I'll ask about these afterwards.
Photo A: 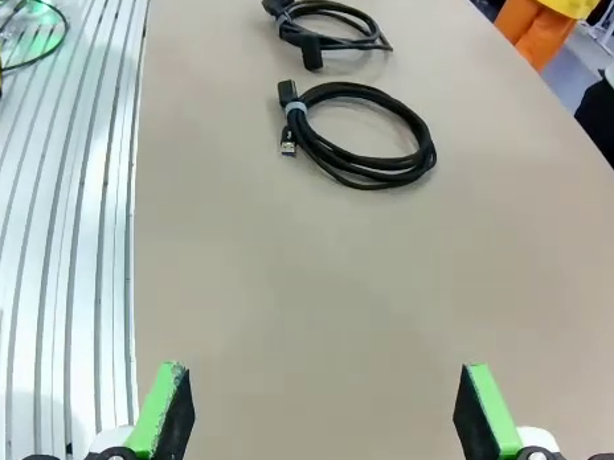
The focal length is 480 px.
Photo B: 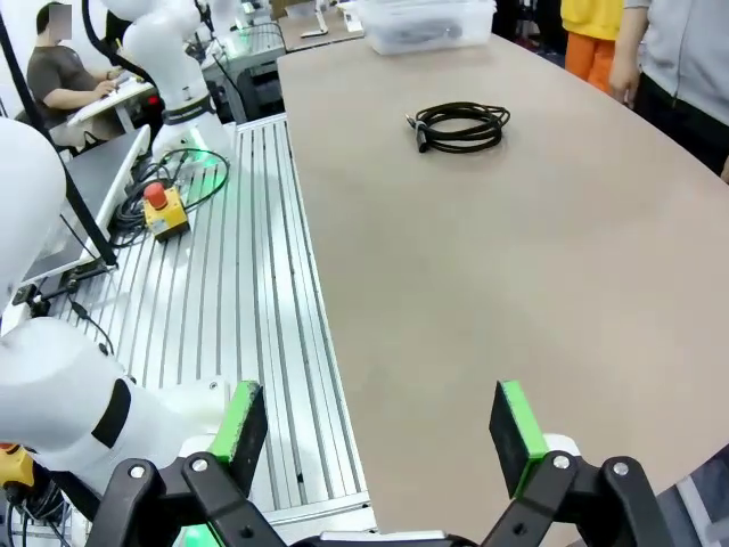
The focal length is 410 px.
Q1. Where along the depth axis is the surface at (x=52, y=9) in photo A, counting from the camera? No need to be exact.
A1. Approximately 749 mm.

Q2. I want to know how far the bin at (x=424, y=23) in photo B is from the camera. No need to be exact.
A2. About 811 mm.

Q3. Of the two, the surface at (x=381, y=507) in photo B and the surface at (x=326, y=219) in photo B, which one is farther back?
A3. The surface at (x=326, y=219) in photo B is further away.

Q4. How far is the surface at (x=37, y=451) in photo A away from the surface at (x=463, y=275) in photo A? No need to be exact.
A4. The distance is about 399 mm.

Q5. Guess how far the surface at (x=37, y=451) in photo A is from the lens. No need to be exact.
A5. Its depth is about 341 mm.

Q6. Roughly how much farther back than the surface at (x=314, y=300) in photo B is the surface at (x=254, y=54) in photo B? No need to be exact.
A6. Around 1168 mm, I think.

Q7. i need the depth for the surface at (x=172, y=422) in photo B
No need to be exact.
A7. About 377 mm from the camera.

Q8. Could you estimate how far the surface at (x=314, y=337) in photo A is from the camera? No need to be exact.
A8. 315 mm or so.

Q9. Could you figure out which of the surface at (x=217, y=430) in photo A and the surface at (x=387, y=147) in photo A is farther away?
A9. Farther: the surface at (x=387, y=147) in photo A

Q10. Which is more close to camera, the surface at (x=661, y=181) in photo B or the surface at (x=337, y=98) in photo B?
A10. The closer one is the surface at (x=661, y=181) in photo B.

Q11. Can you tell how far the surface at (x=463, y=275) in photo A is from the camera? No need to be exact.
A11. Approximately 379 mm.

